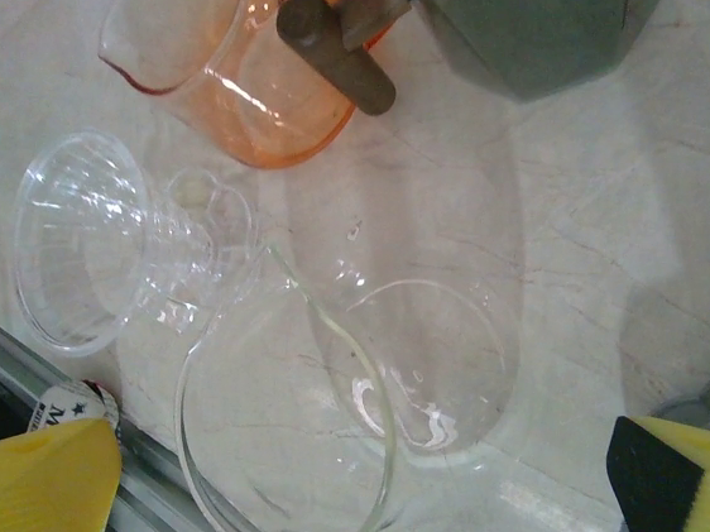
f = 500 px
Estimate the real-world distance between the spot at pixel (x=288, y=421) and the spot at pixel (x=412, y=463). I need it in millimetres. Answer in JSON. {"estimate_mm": 71}
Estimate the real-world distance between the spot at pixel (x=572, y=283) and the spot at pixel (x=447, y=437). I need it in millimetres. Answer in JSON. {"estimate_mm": 88}
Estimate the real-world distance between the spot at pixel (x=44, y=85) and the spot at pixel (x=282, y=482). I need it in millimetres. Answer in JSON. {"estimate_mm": 356}
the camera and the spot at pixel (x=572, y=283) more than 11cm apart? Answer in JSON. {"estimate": true}
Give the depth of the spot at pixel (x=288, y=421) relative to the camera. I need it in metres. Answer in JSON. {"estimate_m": 0.267}
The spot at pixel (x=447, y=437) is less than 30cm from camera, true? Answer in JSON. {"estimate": true}
